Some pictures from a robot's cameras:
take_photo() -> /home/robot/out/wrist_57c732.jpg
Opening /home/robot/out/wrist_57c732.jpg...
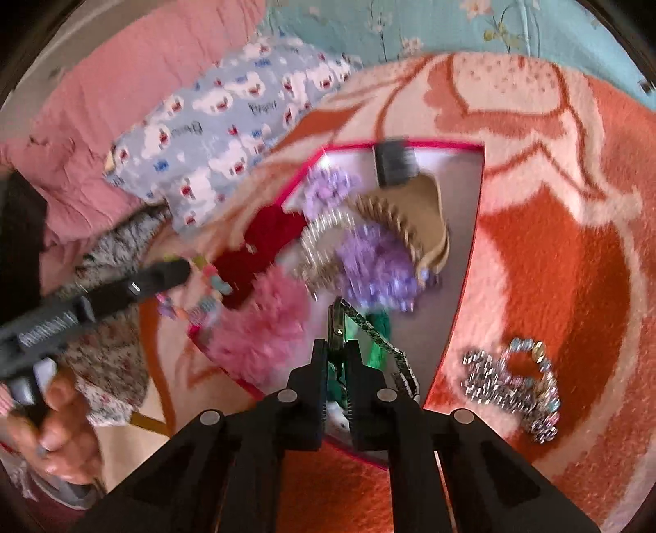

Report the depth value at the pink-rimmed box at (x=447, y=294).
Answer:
6.2 inches.
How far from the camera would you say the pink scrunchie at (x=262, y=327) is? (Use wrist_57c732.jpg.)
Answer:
6.7 inches.
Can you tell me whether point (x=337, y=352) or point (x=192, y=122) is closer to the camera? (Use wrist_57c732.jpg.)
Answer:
Point (x=337, y=352).
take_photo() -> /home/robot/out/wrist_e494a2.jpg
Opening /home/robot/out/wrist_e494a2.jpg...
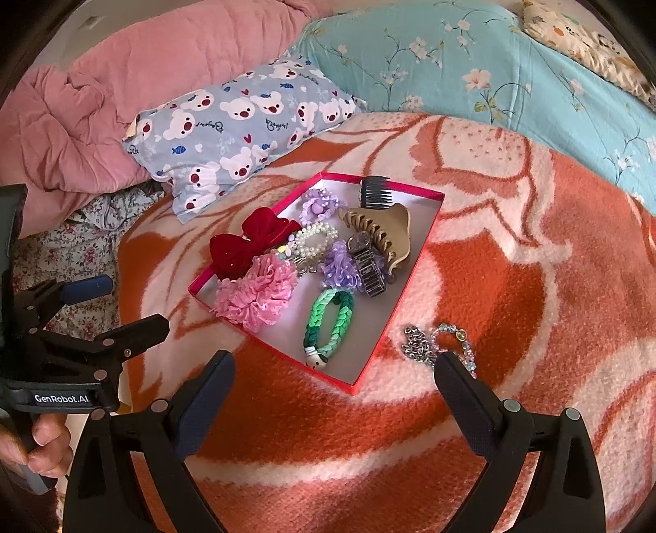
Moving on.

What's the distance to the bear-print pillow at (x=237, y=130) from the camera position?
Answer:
16.3 inches.
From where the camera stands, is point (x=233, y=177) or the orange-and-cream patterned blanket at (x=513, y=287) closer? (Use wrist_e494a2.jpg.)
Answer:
The orange-and-cream patterned blanket at (x=513, y=287).
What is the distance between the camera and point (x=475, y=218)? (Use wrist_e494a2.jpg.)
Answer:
12.1 inches.
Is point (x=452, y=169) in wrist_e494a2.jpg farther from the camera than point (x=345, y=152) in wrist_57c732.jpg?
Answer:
Yes.
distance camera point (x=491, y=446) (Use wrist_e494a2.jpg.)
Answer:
2.2 inches.
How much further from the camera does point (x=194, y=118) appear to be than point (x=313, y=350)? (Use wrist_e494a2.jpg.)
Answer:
6.8 inches.
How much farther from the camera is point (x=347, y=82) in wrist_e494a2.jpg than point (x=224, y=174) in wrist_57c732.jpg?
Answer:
5.8 inches.
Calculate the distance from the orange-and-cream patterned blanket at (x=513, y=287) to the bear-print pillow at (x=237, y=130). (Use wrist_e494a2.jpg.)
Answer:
21.0 inches.
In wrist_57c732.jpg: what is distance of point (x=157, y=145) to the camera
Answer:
12.7 inches.
